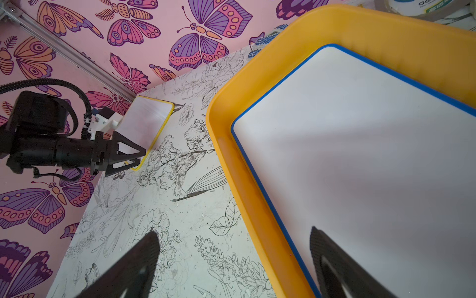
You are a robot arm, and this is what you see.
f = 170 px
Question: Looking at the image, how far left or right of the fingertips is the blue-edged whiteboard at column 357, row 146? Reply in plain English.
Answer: Should be 14.5cm to the right.

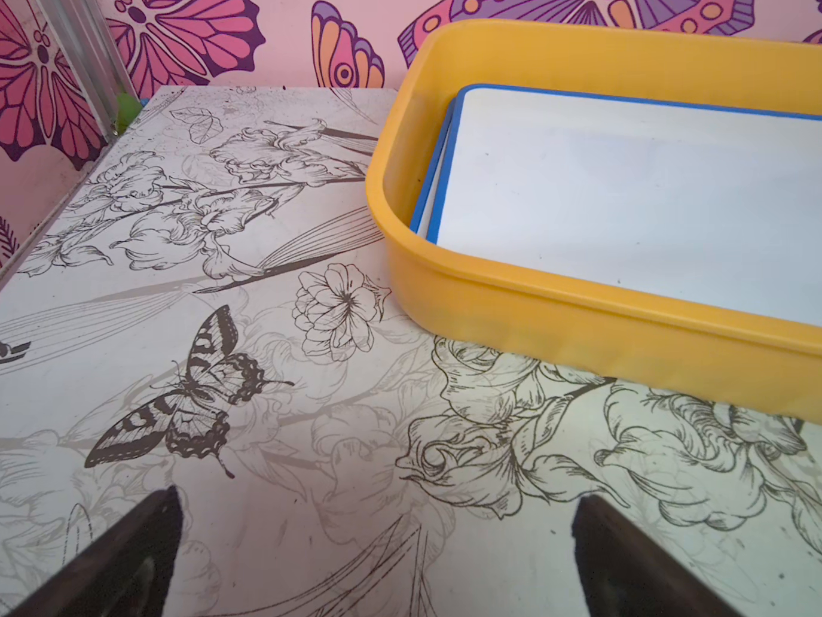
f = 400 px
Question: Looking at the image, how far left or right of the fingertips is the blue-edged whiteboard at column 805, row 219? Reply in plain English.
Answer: Should be 23.7cm to the right.

